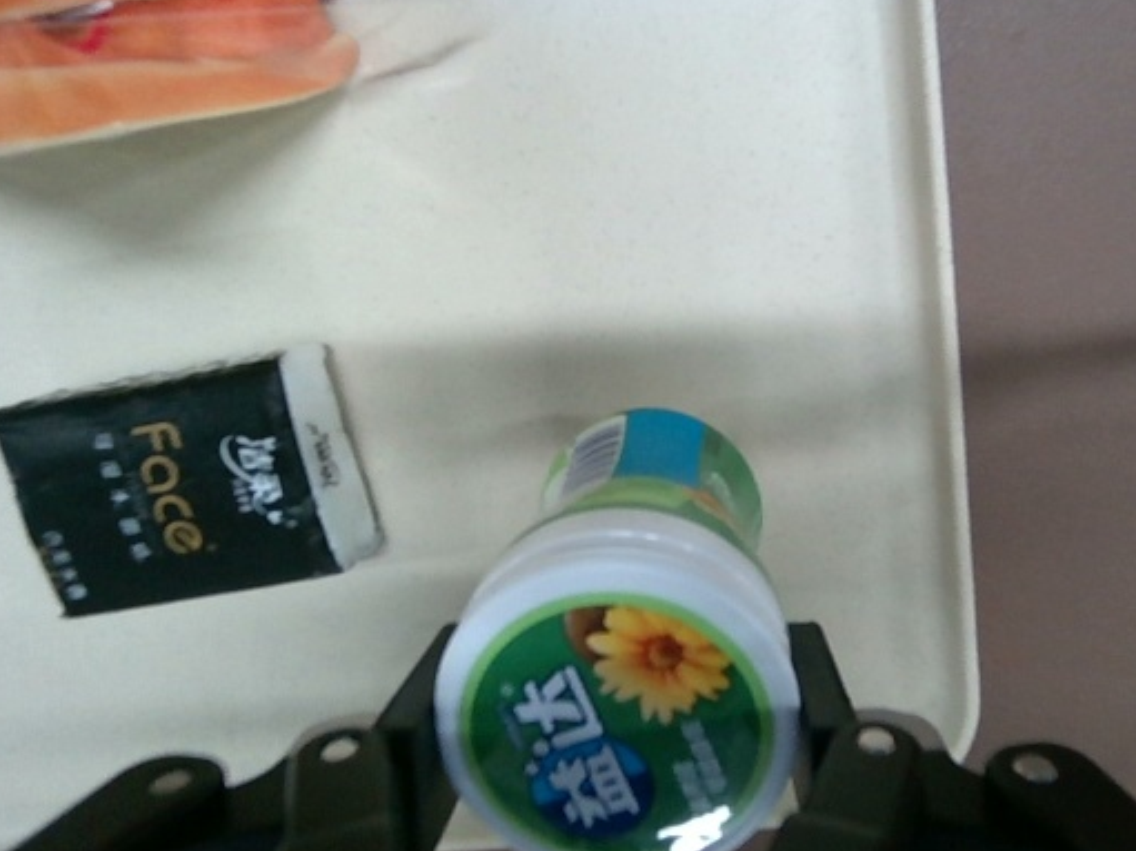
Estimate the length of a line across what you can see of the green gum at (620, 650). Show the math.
Real size ≈ 5.1 cm
Edge pixels: (435, 689), (781, 618)
Apparent size = √((781 - 435)² + (689 - 618)²) = 353 px
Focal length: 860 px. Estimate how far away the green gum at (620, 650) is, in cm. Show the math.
Distance = focal length × real size / apparent size = 860 × 5.1 / 353 = 12.4 cm
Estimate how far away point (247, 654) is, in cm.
23.4
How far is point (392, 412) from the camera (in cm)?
21.7
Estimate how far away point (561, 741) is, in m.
0.124
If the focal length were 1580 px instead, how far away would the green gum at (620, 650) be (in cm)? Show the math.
Distance = focal length × real size / apparent size = 1580 × 5.1 / 353 = 22.8 cm
